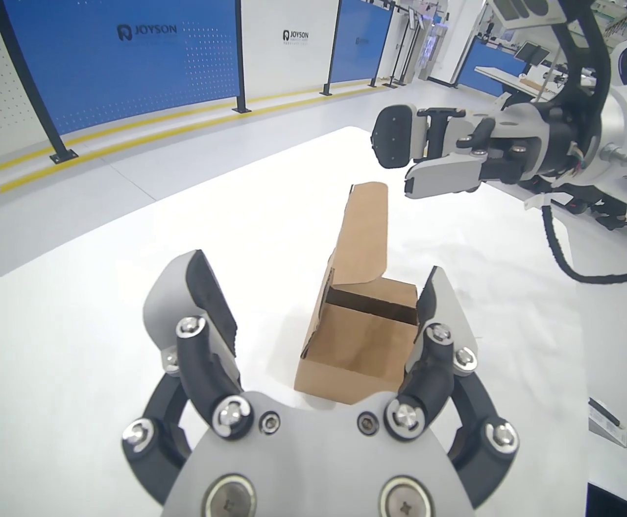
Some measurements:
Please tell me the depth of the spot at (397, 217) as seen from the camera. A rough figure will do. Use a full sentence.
By my estimate, the spot at (397, 217) is 40 centimetres from the camera.
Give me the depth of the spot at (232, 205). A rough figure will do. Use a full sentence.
The distance from the camera to the spot at (232, 205) is 35 centimetres.
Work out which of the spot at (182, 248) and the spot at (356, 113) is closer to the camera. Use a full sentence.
Of the spot at (182, 248) and the spot at (356, 113), the lower depth value goes to the spot at (182, 248).
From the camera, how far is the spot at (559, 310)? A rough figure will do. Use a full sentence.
The camera is separated from the spot at (559, 310) by 32 centimetres.
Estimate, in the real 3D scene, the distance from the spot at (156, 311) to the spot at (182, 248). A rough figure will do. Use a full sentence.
The spot at (156, 311) and the spot at (182, 248) sit about 24 centimetres from each other.
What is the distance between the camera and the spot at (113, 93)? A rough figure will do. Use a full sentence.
The spot at (113, 93) lies at roughly 139 centimetres from the camera.
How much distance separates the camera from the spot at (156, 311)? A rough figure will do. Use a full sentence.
The range from the camera to the spot at (156, 311) is 8 centimetres.
